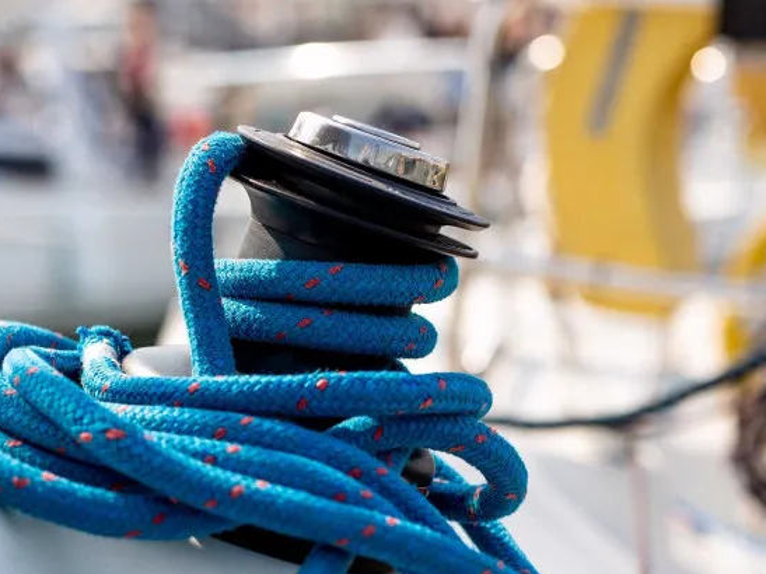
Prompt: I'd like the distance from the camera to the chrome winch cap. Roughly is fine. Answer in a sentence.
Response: The chrome winch cap appears at a camera distance of 0.88 metres.

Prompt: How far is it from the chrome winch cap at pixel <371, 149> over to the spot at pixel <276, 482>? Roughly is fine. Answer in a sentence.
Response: In the real scene, the chrome winch cap at pixel <371, 149> and the spot at pixel <276, 482> are separated by 0.16 metres, point to point.

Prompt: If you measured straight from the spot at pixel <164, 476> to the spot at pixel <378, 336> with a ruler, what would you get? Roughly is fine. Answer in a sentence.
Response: The straight-line distance between the spot at pixel <164, 476> and the spot at pixel <378, 336> is 0.12 metres.

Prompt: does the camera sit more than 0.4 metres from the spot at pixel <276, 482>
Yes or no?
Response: Yes.

